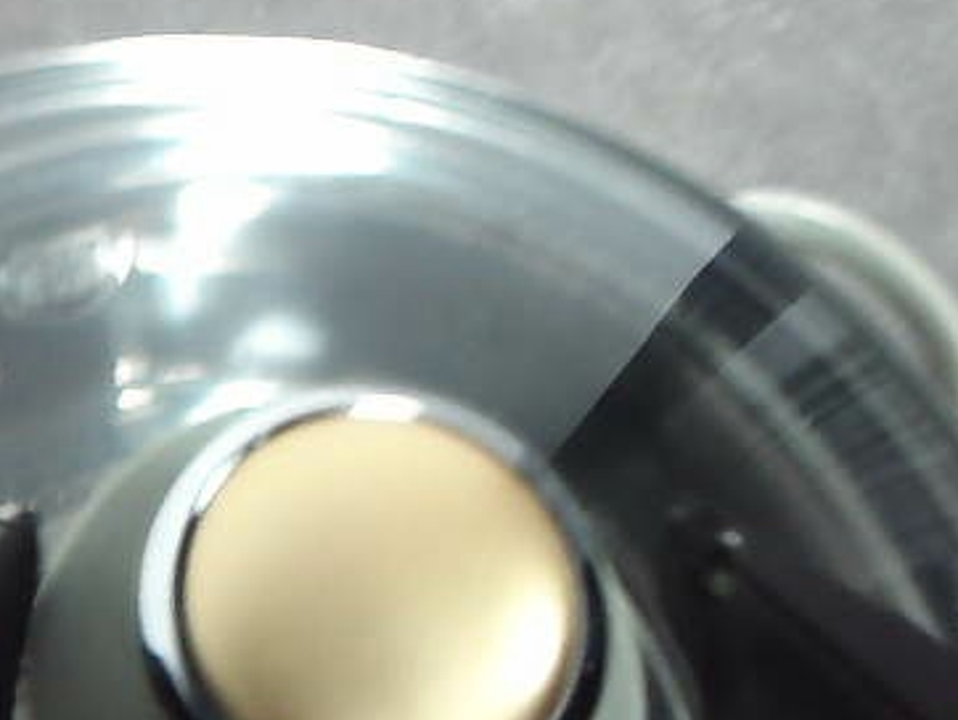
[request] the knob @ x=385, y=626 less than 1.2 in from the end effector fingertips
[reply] yes
